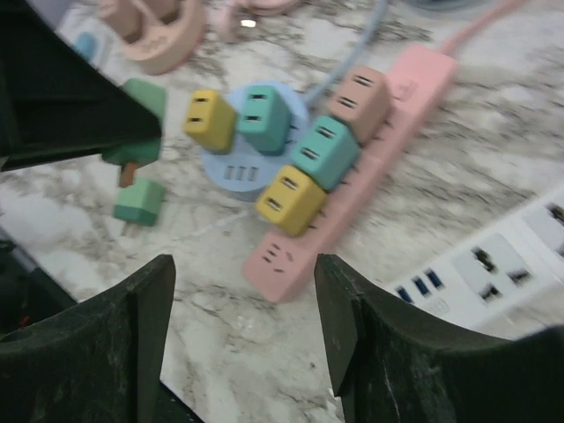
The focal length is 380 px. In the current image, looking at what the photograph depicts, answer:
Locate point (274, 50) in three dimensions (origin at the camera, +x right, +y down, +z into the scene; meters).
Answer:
(-0.008, -0.166, 0.394)

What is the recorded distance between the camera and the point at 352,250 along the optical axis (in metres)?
0.307

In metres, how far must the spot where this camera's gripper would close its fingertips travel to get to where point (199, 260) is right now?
0.224

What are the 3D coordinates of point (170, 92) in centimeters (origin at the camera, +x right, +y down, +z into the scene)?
(-13.0, -13.9, 43.8)

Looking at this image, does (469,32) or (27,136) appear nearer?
(27,136)

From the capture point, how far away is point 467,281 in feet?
0.799

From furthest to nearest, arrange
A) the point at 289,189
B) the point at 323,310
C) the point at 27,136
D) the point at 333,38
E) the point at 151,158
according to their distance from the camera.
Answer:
the point at 333,38 > the point at 289,189 > the point at 151,158 > the point at 27,136 > the point at 323,310

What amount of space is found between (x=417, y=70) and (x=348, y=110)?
0.082m

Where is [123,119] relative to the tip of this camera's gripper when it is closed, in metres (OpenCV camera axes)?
(-0.072, -0.069, 0.055)

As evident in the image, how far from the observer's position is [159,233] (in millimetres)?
388

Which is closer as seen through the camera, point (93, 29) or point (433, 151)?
point (433, 151)

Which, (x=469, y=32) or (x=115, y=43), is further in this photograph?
(x=115, y=43)

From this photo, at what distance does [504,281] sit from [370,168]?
0.377 feet

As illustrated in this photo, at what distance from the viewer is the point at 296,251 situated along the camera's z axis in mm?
295

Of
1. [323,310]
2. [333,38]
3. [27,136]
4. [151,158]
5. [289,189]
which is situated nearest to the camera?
[323,310]

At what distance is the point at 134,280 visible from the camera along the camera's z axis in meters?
0.109

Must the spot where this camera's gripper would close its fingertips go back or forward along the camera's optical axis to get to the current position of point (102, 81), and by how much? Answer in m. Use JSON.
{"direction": "forward", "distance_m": 0.047}

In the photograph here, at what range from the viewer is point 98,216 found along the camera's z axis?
43.2 cm

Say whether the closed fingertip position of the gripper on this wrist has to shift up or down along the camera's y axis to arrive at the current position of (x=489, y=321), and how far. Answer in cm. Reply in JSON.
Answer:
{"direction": "down", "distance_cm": 4.7}

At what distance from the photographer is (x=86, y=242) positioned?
42.7 cm

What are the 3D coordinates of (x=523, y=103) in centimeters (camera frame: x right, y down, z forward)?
(17.7, -7.9, 28.8)

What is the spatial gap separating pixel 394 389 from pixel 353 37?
35.4 centimetres

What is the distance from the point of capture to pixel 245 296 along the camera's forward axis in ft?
1.091

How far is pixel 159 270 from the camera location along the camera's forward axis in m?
0.123

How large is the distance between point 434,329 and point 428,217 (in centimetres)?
23.1

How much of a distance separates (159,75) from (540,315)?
0.438m

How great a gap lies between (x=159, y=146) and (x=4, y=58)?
0.086m
